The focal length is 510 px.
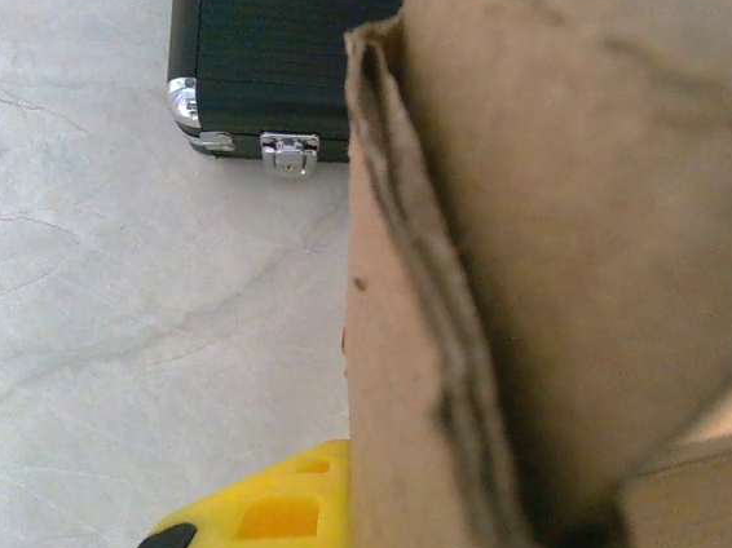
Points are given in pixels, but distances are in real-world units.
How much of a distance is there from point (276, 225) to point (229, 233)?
25 millimetres

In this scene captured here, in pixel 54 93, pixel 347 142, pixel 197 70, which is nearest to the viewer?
pixel 197 70

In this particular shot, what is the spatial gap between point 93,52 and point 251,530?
28.5 cm

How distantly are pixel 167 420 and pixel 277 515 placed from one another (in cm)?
20.3

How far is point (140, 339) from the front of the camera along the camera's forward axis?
25.4 centimetres

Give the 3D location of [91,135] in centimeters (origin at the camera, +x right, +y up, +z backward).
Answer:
(-14.4, 7.3, -26.4)

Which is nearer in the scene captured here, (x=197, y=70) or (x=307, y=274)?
(x=197, y=70)

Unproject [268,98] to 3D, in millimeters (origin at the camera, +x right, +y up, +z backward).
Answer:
(-41, 74, -213)

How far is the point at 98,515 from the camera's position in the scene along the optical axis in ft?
0.790

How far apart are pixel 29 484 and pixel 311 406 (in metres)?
0.139

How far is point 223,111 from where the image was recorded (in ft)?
0.696

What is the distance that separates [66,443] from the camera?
0.797 feet

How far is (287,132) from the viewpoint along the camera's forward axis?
0.224 meters

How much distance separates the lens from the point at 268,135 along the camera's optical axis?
0.225 meters

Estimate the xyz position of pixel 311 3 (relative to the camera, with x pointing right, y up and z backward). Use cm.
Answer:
(-2.4, 11.7, -21.9)

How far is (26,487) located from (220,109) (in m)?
0.201

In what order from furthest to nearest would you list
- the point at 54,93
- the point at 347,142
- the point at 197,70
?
1. the point at 54,93
2. the point at 347,142
3. the point at 197,70

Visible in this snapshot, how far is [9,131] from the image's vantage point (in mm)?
259

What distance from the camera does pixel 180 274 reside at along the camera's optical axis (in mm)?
260

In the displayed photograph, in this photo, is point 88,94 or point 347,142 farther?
point 88,94

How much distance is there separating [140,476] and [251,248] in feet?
0.410

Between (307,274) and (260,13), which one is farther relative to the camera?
(307,274)

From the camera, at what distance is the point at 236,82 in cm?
21.1
